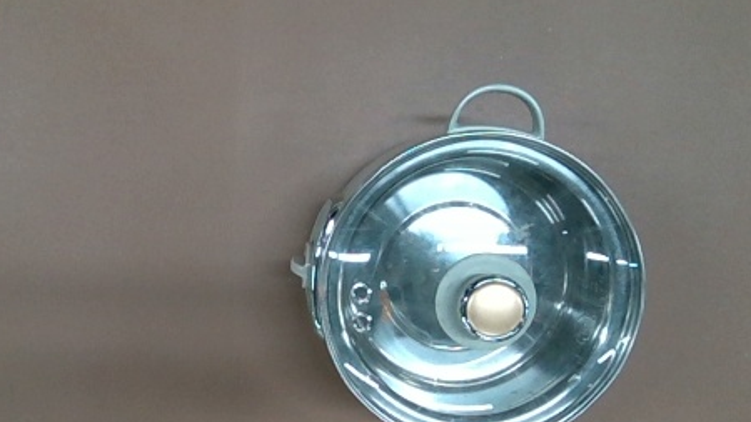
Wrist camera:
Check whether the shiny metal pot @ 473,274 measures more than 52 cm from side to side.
Nope
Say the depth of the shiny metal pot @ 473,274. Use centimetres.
44.0
